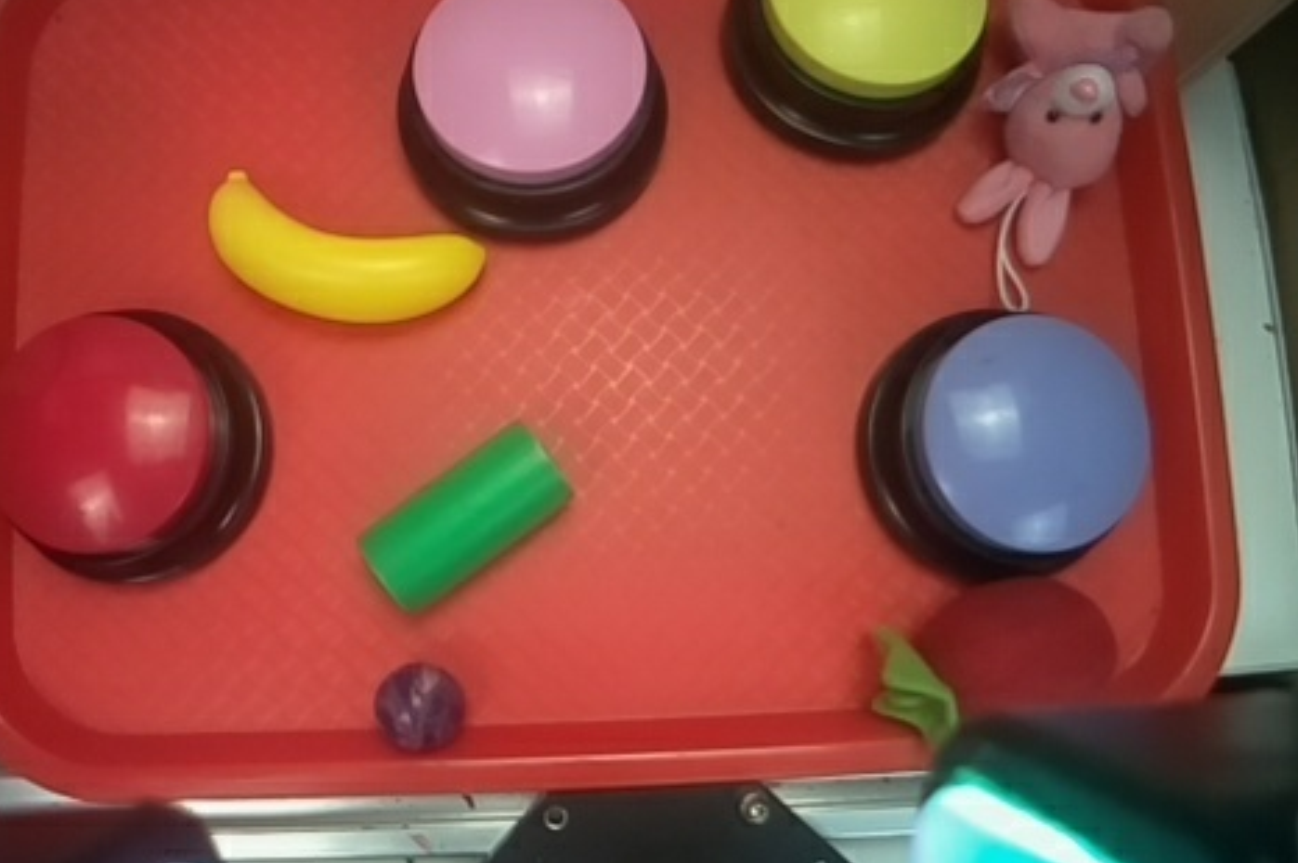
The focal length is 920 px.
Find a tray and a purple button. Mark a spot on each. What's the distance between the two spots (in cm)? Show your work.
Tray: at (165, 43), depth ≈ 30.4 cm
Purple button: at (530, 54), depth ≈ 27.3 cm
Gap in the image plane ≈ 13.0 cm
Depth gap = 30.4 - 27.3 = 3.1 cm
Total distance = √(gap in the image plane² + depth gap²) = √(13.0² + 3.1²) = 13.4 cm
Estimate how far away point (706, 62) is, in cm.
31.0
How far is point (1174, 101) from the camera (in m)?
0.30
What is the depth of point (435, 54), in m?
0.28
